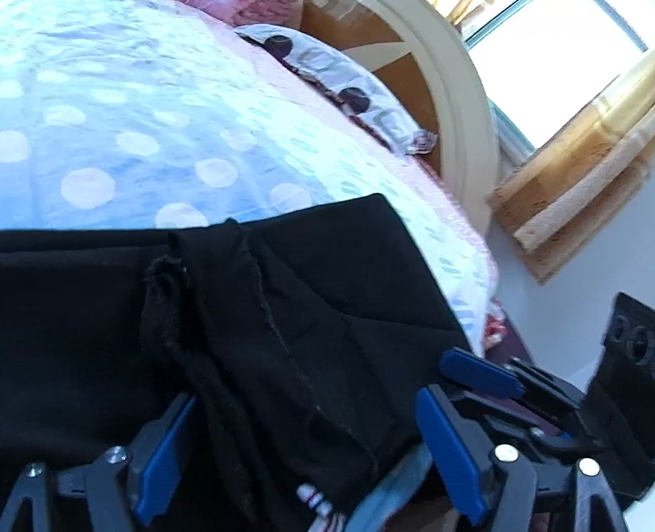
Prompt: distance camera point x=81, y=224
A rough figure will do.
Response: That's 12 centimeters.

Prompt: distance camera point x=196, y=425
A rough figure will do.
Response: That's 9 centimeters.

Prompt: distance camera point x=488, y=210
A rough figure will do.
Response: That's 93 centimeters.

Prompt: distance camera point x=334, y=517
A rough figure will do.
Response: That's 10 centimeters.

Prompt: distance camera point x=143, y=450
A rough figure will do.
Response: That's 6 centimeters.

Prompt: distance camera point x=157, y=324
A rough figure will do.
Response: That's 10 centimeters.

